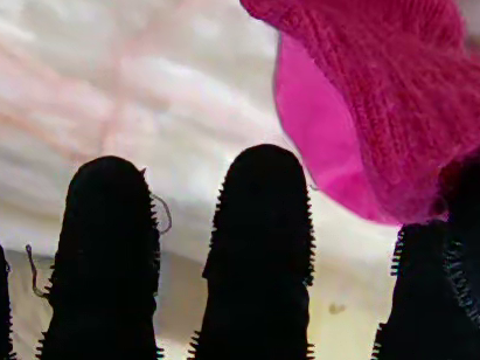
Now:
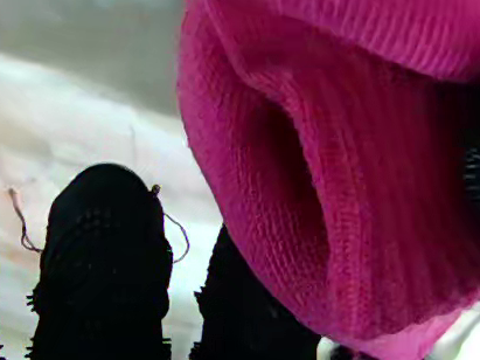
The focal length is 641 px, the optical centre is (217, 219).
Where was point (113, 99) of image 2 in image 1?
[233, 86]
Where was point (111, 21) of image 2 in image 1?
[259, 56]
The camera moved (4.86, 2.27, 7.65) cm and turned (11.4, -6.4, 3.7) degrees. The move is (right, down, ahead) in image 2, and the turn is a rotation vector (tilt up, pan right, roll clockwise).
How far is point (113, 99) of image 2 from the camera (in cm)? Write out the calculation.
Match in image 1: (233, 86)
Lens distortion: small
With the camera's turn undone = (233, 86) rotated by (-11.4, 6.4, -3.7) degrees = (300, 212)
Parallax in x = 300 - 113 = 187 px
Pixels from centre = 300 - 217 = 83 px
Depth = (focal length * move right - pixels from centre * move ahead) / parallax = (641 * 4.86 - 83 * 7.65) / 187 = (3115.26 - 634.95) / 187 = 2480.31 / 187 = 13.3 cm
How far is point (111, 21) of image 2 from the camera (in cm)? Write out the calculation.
Match in image 1: (259, 56)
Lens distortion: small
With the camera's turn undone = (259, 56) rotated by (-11.4, 6.4, -3.7) degrees = (323, 181)
Parallax in x = 323 - 111 = 212 px
Pixels from centre = 323 - 217 = 106 px
Depth = (focal length * move right - pixels from centre * move ahead) / parallax = (641 * 4.86 - 106 * 7.65) / 212 = (3115.26 - 810.9) / 212 = 2304.36 / 212 = 10.9 cm
